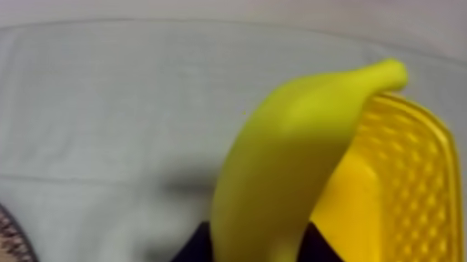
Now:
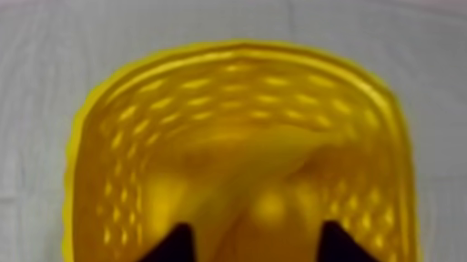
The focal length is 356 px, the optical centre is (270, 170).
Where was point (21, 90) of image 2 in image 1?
[141, 94]
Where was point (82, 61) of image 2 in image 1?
[200, 77]
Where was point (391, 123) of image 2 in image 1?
[447, 151]
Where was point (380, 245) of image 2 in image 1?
[433, 235]
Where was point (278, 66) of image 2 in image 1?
[376, 106]
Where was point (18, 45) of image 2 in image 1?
[136, 53]
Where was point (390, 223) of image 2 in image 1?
[442, 220]
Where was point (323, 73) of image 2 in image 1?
[405, 114]
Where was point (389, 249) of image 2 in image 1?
[440, 238]
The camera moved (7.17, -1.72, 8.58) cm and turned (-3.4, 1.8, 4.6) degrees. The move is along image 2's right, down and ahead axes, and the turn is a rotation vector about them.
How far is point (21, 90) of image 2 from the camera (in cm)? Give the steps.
Same point in image 1: (141, 94)
Lens distortion: too large to triangulate
Depth by eye ~ 25.9 cm
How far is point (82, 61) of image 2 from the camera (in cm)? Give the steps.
Same point in image 1: (200, 77)
Lens distortion: too large to triangulate
Depth by eye ~ 27.3 cm
